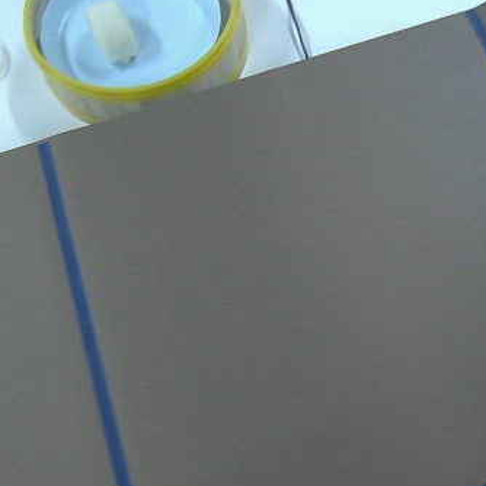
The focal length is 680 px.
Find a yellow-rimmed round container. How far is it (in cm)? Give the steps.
Position in the image: (93, 101)
Opposite edges: (25, 35), (246, 35)
Apparent size = 246 - 25 = 221 px
Real size ≈ 18.4 cm
Distance from the camera = focal length · real size / apparent size = 680 · 18.4 / 221 = 56.6 cm
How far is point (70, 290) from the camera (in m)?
0.519
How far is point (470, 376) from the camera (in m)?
0.498
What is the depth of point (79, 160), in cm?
55.9
